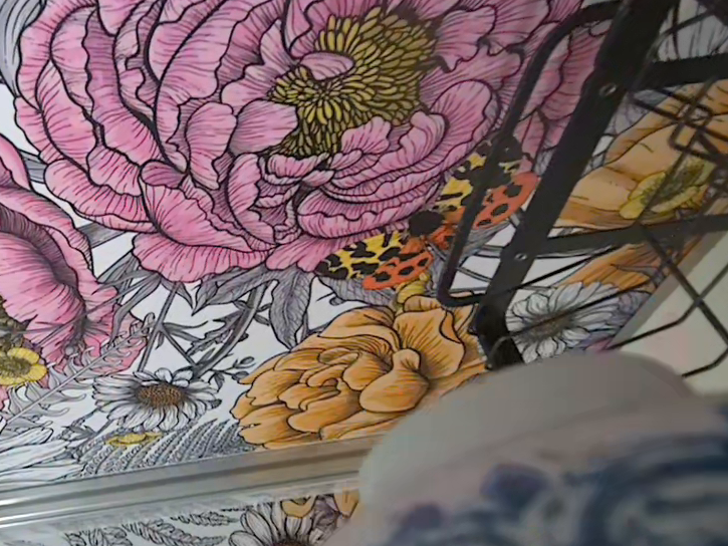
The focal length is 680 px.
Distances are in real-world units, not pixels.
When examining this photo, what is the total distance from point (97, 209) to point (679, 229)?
1.034 feet

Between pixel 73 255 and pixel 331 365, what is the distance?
0.297 metres

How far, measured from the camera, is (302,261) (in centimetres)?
53.1

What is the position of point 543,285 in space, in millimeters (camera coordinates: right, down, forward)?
(137, 12, 669)

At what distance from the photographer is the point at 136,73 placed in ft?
1.164

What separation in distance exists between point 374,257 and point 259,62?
0.211m

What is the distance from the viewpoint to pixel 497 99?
18.41 inches

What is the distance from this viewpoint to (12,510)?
0.674m

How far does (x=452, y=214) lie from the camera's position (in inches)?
21.35

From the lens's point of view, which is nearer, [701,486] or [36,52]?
[701,486]

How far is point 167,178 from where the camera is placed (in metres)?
0.420

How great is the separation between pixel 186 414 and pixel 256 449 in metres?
0.128

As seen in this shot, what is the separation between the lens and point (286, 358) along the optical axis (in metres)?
0.637

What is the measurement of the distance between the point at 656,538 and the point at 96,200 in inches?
15.73

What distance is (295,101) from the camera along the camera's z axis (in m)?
0.411

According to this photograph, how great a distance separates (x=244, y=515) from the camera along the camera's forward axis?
0.758m

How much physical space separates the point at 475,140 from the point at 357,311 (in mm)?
178

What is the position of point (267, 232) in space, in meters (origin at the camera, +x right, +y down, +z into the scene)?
(-0.068, -0.026, 0.491)

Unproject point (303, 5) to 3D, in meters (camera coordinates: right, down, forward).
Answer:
(-0.033, -0.128, 0.364)
